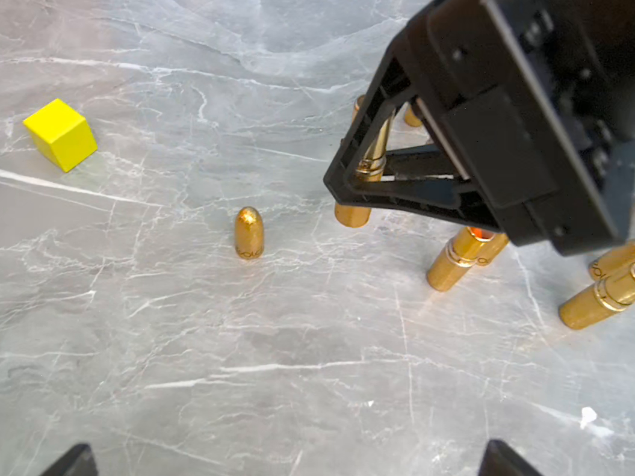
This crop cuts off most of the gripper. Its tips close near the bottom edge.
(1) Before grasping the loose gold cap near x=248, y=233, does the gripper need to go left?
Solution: Yes.
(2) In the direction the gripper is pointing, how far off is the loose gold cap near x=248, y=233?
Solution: 0.160 meters.
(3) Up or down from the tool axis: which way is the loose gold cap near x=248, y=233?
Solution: Down.
